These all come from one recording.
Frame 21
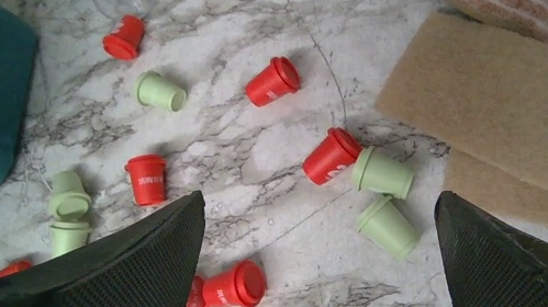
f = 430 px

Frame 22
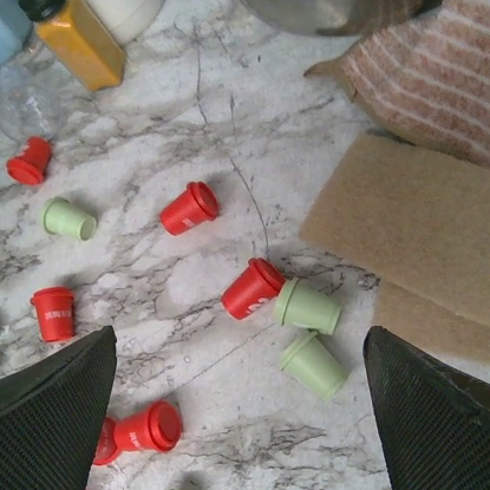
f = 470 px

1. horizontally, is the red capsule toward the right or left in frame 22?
left
